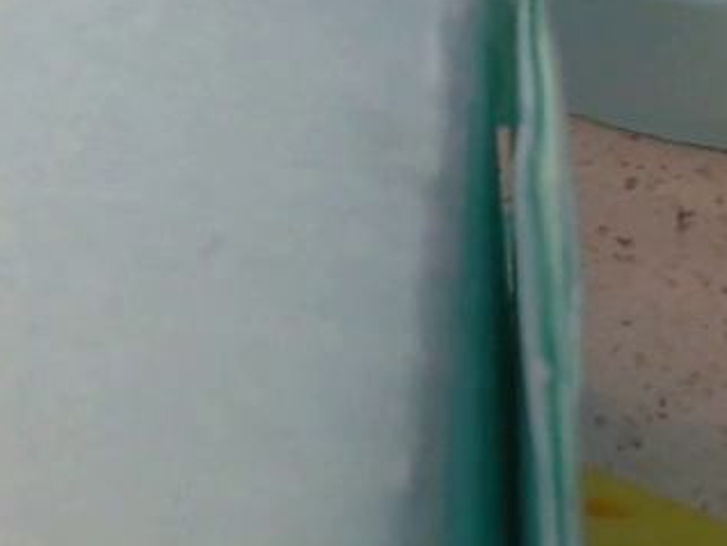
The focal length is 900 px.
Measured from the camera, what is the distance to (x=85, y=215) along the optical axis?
73 mm

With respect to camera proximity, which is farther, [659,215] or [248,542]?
[659,215]

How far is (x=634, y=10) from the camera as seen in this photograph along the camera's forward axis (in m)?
0.10

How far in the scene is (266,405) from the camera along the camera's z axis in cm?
6.5

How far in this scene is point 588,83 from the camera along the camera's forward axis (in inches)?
4.97

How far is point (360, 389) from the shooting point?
0.212 feet

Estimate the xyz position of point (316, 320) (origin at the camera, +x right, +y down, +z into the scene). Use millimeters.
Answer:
(-3, 3, 67)

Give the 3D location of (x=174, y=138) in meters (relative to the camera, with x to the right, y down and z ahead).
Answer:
(-0.015, -0.011, 0.074)

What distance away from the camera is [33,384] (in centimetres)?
6.8

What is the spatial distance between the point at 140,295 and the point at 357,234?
0.02 m

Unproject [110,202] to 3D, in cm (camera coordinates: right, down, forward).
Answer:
(-1.9, -0.6, 7.3)

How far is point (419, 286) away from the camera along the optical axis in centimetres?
6.7

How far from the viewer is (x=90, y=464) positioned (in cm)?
6.5

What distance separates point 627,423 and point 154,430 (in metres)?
0.08

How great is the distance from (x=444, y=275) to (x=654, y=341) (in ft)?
0.24

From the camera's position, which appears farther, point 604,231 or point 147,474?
point 604,231

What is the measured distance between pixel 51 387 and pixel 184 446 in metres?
0.01

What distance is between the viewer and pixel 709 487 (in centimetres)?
12.4

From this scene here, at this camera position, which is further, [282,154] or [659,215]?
[659,215]
